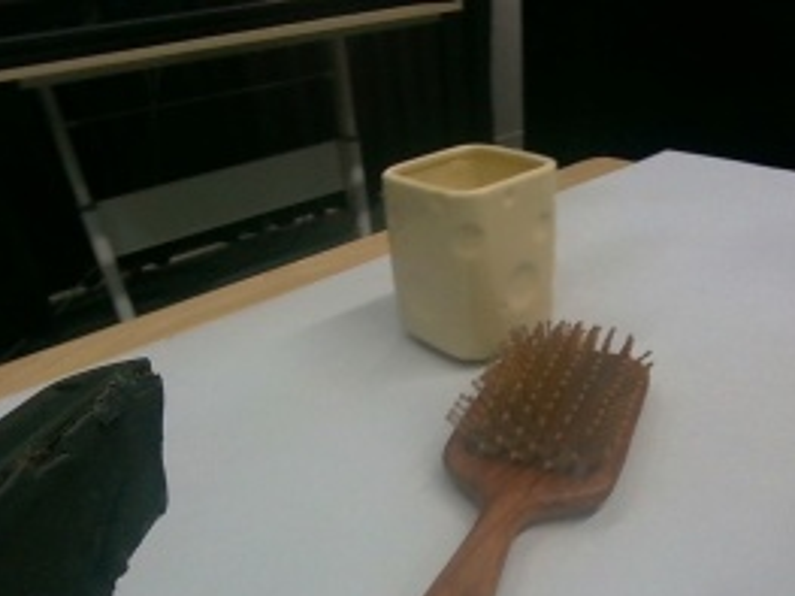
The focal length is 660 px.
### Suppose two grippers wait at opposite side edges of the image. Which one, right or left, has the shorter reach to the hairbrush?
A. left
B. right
B. right

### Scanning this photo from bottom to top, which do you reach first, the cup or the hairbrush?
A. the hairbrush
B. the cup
A. the hairbrush

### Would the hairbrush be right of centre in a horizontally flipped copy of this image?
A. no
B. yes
A. no

